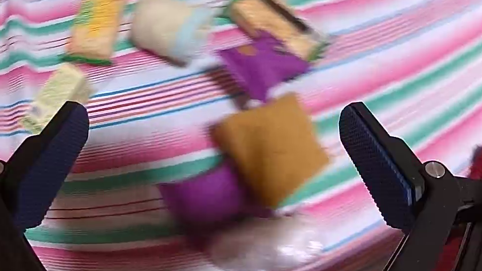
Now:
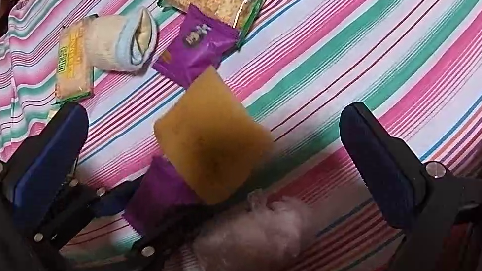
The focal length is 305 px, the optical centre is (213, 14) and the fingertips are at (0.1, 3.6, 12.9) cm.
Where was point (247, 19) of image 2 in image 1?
[309, 60]
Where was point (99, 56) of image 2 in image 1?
[152, 34]
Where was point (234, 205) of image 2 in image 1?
[272, 211]
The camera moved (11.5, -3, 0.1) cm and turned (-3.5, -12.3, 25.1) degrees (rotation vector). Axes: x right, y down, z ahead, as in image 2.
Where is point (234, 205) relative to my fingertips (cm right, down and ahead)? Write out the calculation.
Same point in image 1: (272, 211)
Lens distortion: too large to triangulate
Depth by eye ≈ 16.9 cm
Right of the camera ≈ 1.4 cm
Down from the camera ≈ 12.3 cm
From the fingertips = (right, down, depth) - fingertips = (1.4, 12.3, 16.9) - (0.1, 3.6, 12.9) = (1.3, 8.7, 4.0) cm
Between the fingers? no
